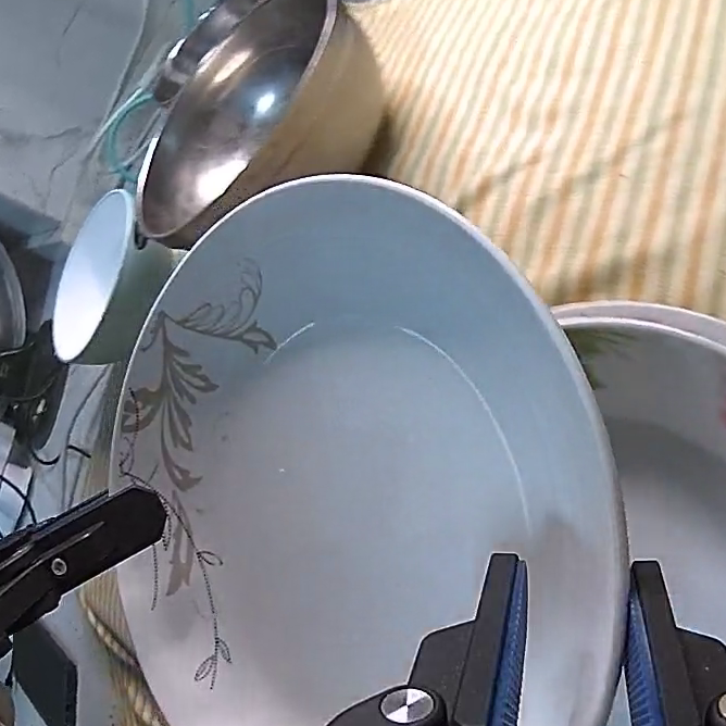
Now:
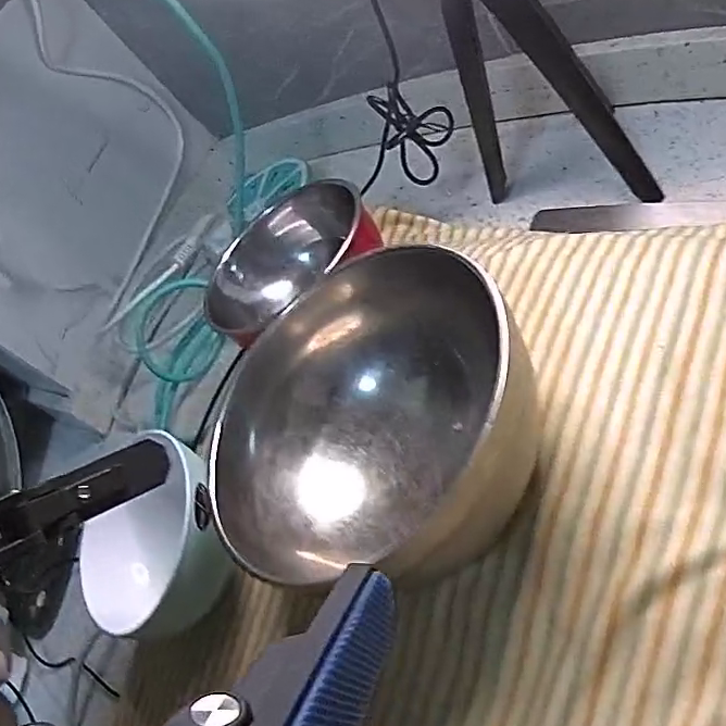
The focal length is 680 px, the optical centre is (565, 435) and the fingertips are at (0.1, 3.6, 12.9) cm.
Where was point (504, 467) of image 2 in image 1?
[335, 110]
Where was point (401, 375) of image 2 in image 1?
[283, 89]
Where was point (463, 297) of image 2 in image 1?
[312, 10]
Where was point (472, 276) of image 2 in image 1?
out of view
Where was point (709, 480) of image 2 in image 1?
[518, 117]
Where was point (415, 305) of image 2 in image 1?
[284, 33]
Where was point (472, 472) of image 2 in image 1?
[296, 109]
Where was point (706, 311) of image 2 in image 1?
[533, 4]
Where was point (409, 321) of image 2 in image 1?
[282, 47]
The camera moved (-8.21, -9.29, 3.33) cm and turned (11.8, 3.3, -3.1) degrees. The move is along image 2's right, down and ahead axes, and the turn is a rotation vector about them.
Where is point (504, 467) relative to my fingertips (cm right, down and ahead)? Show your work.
Match in image 1: (335, 110)
Lens distortion: too large to triangulate
Depth ≈ 21.8 cm
Right of the camera = (x - centre x) × depth / focal length = (504 - 565) × 21.8 / 680 = -2.0 cm
Down from the camera = (y - centre y) × depth / focal length = (467 - 435) × 21.8 / 680 = 1.0 cm
Offset = (right, down, depth) - fingertips = (-2.0, 1.0, 21.8) - (0.1, 3.6, 12.9) = (-2.1, -2.6, 8.9) cm
Would the fingertips close on that exact spot? no
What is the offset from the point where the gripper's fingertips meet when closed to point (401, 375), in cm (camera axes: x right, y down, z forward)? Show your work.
Match in image 1: (283, 89)
Lens distortion: too large to triangulate
Depth ≈ 27.4 cm
Right of the camera = (x - centre x) × depth / focal length = (401 - 565) × 27.4 / 680 = -6.6 cm
Down from the camera = (y - centre y) × depth / focal length = (375 - 435) × 27.4 / 680 = -2.4 cm
Offset = (right, down, depth) - fingertips = (-6.6, -2.4, 27.4) - (0.1, 3.6, 12.9) = (-6.7, -6.0, 14.5) cm
Would the fingertips close on that exact spot? no
